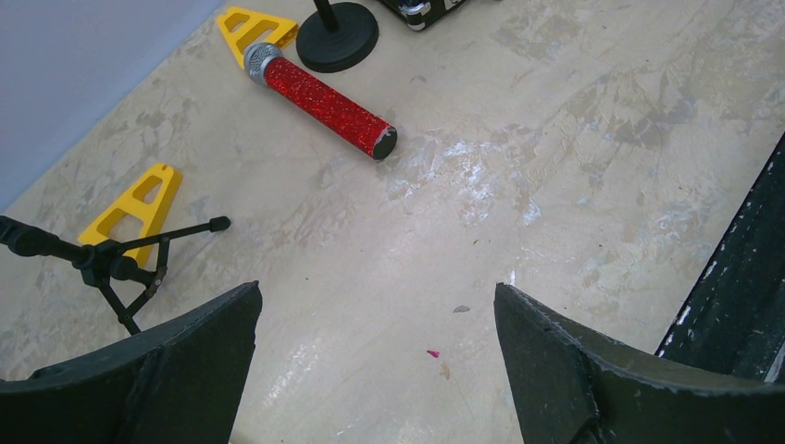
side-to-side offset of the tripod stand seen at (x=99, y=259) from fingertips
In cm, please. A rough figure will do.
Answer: 25cm to the left or so.
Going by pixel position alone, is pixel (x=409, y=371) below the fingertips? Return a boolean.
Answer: True.
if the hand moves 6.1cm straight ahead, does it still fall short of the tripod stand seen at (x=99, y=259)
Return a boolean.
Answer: true
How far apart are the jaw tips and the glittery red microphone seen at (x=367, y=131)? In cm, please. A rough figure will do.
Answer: Around 29cm, I'd say.
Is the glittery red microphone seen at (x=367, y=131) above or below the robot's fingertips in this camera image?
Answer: In the camera image, the glittery red microphone seen at (x=367, y=131) is above the robot's fingertips.
